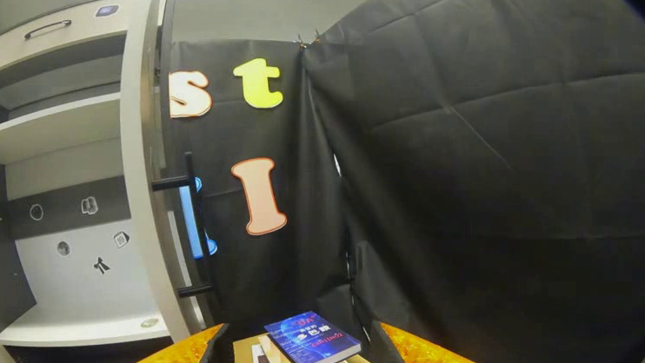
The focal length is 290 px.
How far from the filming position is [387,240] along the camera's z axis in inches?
37.41

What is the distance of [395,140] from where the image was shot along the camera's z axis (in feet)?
2.70

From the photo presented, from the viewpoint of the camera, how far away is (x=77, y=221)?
0.48 meters

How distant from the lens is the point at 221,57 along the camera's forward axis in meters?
1.01

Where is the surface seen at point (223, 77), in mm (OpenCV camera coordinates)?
(-382, -484, 1002)

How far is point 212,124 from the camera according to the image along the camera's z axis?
37.48 inches

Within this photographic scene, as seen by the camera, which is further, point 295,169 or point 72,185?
point 295,169

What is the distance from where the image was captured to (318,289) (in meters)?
1.08

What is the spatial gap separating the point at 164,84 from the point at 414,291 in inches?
38.46

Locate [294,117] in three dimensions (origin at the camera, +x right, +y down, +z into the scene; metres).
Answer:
(-0.115, -0.309, 1.150)

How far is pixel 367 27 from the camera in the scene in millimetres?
834

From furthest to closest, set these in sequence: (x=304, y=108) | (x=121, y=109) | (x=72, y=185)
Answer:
1. (x=304, y=108)
2. (x=72, y=185)
3. (x=121, y=109)

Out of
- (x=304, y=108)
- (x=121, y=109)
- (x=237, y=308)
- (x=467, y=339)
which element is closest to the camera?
(x=121, y=109)

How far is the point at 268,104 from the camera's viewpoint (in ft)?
3.59

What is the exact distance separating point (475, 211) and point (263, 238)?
73.8 centimetres

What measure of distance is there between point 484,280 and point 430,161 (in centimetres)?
40.0

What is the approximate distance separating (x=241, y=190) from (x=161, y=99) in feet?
2.14

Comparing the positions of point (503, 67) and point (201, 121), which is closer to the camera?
point (503, 67)

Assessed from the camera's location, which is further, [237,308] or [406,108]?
[237,308]

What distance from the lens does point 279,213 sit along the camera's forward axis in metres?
1.06

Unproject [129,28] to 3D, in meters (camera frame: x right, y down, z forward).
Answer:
(-0.139, -0.139, 0.142)

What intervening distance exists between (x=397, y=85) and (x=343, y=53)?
0.33 metres

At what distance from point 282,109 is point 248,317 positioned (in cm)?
96.0
